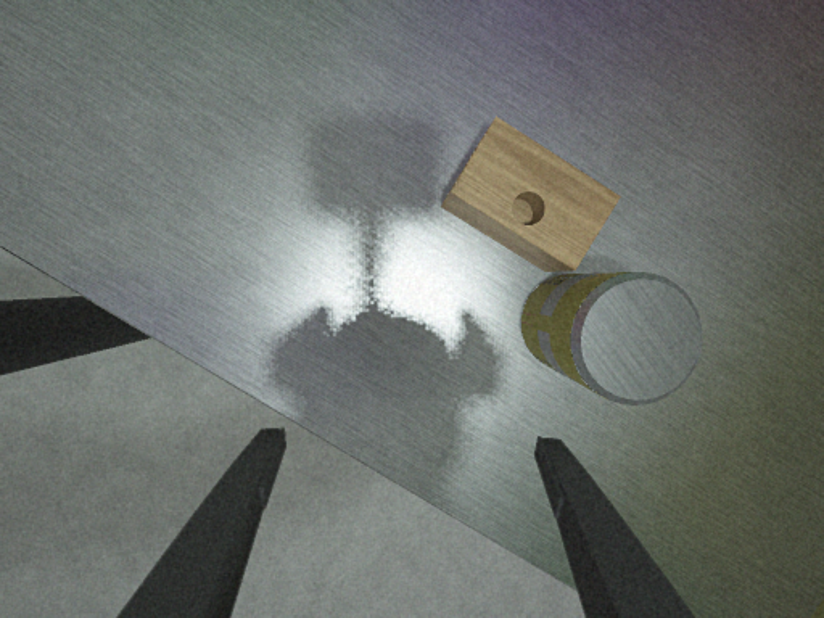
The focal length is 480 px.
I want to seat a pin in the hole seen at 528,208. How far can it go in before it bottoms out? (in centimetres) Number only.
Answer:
2.7
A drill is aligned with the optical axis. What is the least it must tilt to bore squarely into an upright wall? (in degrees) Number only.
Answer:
86
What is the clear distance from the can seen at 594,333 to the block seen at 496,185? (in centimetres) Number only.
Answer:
0.5
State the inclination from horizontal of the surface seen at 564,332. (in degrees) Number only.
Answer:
89
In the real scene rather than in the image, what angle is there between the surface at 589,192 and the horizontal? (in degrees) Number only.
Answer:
0
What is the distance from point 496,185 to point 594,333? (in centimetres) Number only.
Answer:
10.9
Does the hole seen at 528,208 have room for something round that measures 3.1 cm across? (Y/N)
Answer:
N
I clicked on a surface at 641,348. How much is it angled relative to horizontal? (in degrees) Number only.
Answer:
0
